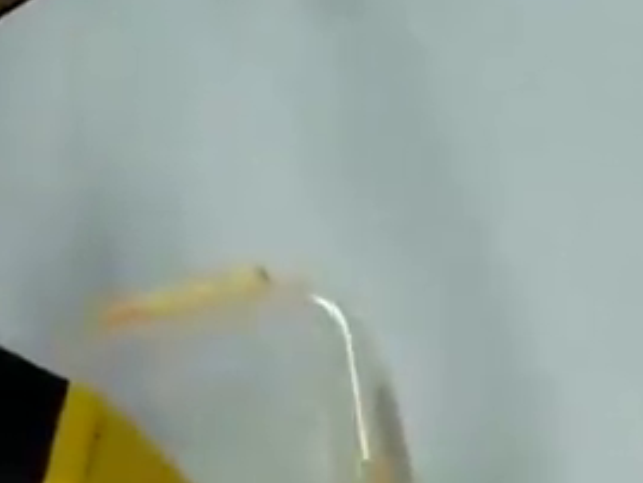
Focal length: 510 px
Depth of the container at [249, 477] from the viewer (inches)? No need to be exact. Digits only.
7
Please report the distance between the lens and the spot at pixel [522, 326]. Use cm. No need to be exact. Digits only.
20
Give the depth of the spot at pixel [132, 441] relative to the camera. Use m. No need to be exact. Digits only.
0.09
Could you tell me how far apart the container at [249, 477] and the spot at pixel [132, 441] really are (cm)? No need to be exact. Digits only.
11
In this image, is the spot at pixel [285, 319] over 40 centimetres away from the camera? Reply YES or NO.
NO
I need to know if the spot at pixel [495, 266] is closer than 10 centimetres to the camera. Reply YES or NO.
NO
